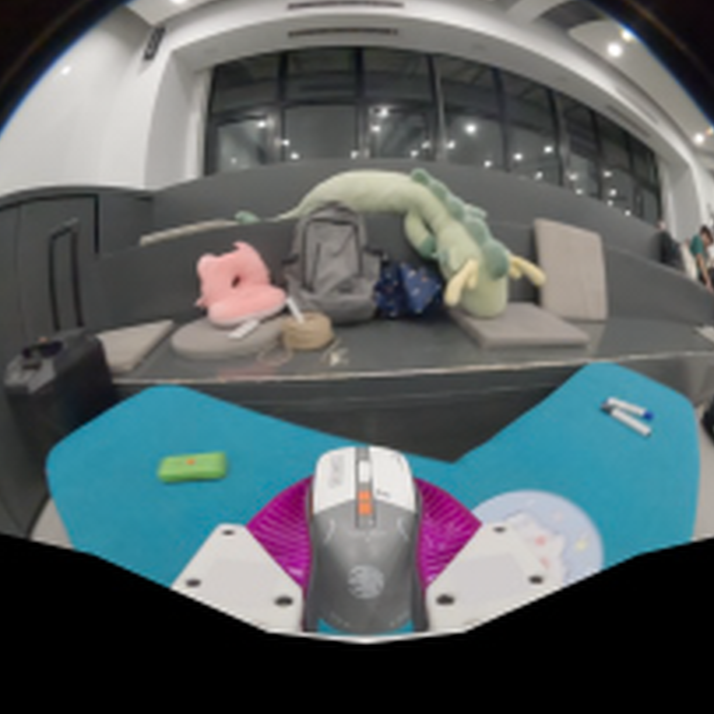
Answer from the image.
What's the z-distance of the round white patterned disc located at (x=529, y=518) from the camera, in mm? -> Approx. 294 mm
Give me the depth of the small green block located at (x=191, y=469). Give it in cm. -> Approx. 38.1 cm
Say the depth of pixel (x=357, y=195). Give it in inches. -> Approx. 45.1 in
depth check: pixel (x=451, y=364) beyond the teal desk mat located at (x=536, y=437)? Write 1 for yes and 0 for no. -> 1
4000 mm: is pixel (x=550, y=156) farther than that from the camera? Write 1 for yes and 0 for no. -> 0
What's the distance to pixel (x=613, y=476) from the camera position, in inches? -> Approx. 12.7 in
